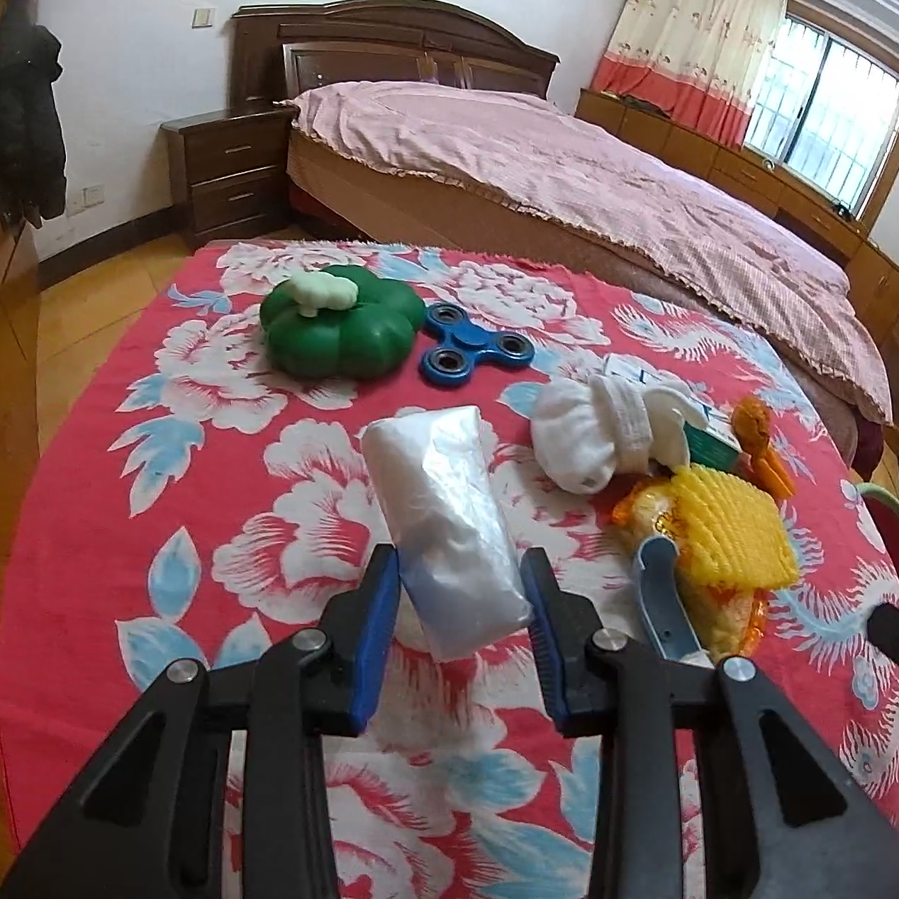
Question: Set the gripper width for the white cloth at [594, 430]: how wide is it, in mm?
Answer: About 44 millimetres across.

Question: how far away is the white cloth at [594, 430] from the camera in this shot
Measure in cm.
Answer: Estimated at 19 centimetres.

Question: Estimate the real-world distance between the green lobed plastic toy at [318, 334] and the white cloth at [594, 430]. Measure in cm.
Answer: Around 14 centimetres.

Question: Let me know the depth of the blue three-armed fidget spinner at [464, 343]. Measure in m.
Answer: That's 0.24 metres.

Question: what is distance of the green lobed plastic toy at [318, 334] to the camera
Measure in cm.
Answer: About 20 centimetres from the camera.

